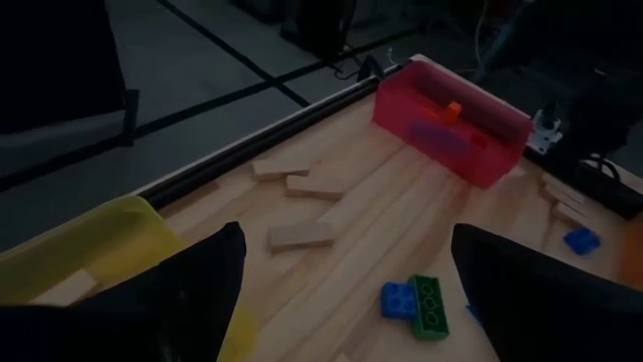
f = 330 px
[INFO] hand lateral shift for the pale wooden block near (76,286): Left by 0.230 m.
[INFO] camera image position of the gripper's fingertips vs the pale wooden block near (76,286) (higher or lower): Higher.
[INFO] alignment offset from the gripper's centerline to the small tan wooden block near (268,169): Left by 0.085 m, down by 0.076 m.
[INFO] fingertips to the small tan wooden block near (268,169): 0.343 m.
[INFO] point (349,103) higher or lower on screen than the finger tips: Higher.
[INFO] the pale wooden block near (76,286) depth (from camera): 0.286 m.
